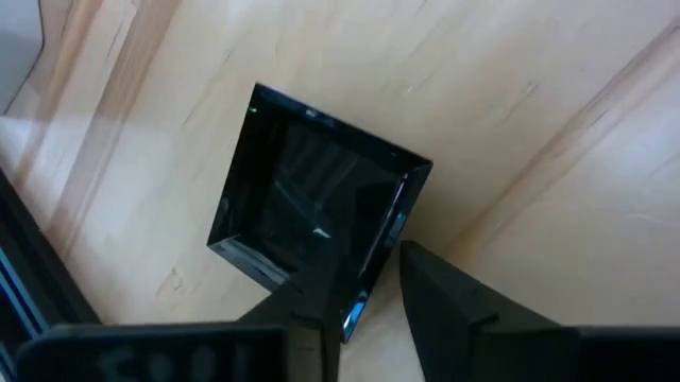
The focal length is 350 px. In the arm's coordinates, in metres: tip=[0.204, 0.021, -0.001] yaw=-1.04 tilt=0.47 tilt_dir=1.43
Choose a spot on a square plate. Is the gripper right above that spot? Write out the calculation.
Square plate: pixel (317, 246)
Spot straight below the gripper: (374, 253)
Gap right in the image: about -0.018 m
Gap up in the image: about 0.001 m
Image right, in the arm's axes = (cos(yaw), sin(yaw)) = (cos(-1.04), sin(-1.04)) = (0.506, -0.862)
Image up, in the arm's axes = (-sin(yaw), cos(yaw)) = (0.862, 0.506)
Move = gap right * image right + gap up * image up = -0.018 * (0.506, -0.862) + 0.001 * (0.862, 0.506) = (-0.008, 0.016) m
Target = tip + move = (0.204, 0.021) + (-0.008, 0.016) = (0.196, 0.037) m
Distance to move = sqrt((-0.008)^2 + 0.016^2) = 0.018 m
Lined up (within 0.02 m)? 0.018 < 0.02, so yes
